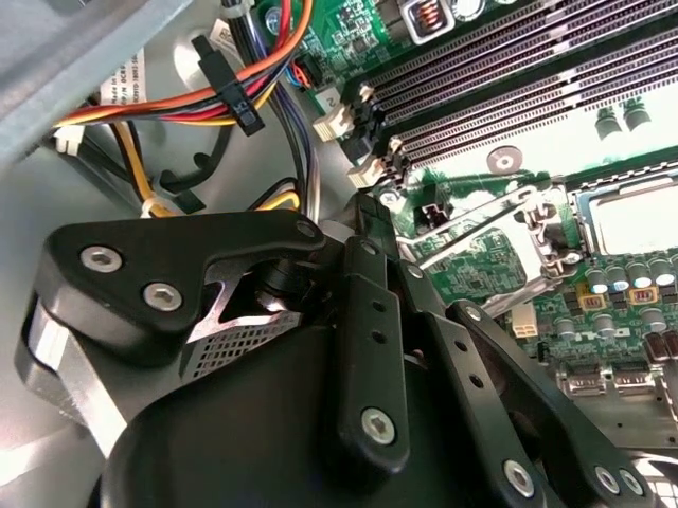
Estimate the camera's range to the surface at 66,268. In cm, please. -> 6.7 cm
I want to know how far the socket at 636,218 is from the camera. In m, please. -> 0.142 m
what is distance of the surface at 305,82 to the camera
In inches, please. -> 4.8 in
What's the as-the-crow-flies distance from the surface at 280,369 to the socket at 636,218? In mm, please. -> 136 mm
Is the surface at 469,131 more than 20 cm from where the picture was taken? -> No
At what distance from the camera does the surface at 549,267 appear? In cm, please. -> 17.3 cm
